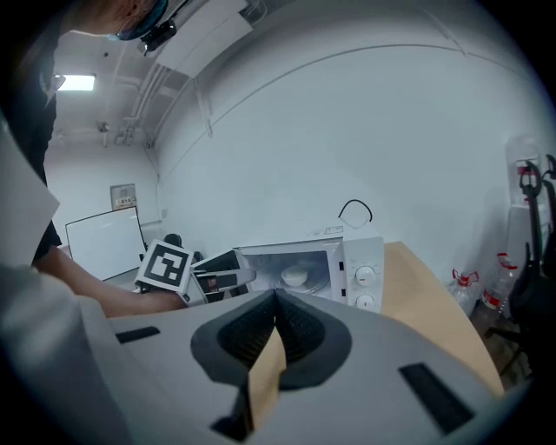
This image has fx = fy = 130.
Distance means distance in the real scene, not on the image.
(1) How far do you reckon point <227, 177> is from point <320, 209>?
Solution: about 837 millimeters
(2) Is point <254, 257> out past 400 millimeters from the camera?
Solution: yes
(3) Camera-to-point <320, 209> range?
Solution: about 805 millimeters
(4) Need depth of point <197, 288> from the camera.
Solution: about 164 millimeters
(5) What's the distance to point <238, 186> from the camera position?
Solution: about 1054 millimeters
